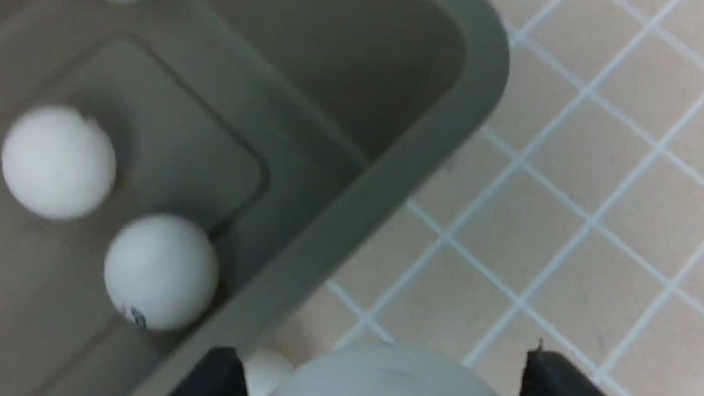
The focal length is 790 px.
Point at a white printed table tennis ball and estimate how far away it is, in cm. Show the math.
Location: (56, 157)
Opposite edges: (28, 210), (85, 118)
Size in pixels = √((85 - 28)² + (210 - 118)²) = 108 px
Actual size ≈ 4.0 cm
Depth = focal length · actual size / size in pixels = 790 · 4.0 / 108 = 29.3 cm
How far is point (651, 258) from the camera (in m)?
0.33
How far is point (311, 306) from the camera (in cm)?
31.1
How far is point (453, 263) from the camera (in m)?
0.32
